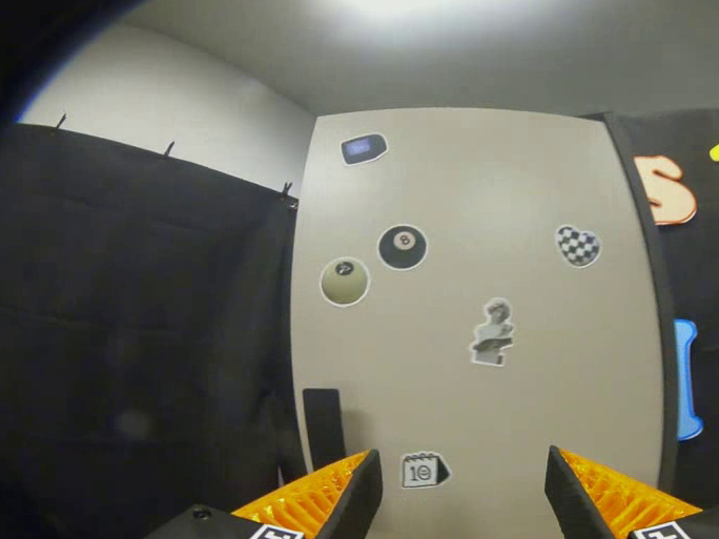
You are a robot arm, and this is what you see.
Q: Not the pixel distance, the real one: how far is the point at <680, 463> from the point at <715, 147> (inches)?
A: Around 33.0in.
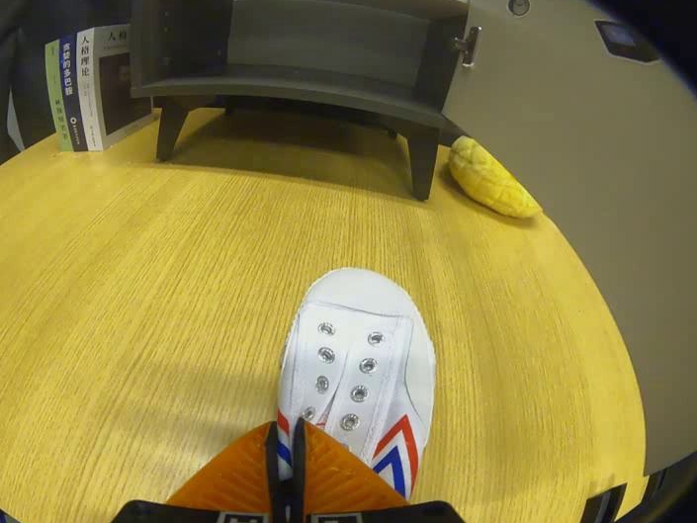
Q: Not the pixel distance, the real one: how far is the point at <280, 157> from the point at <496, 314> (inches)?
A: Around 11.8in.
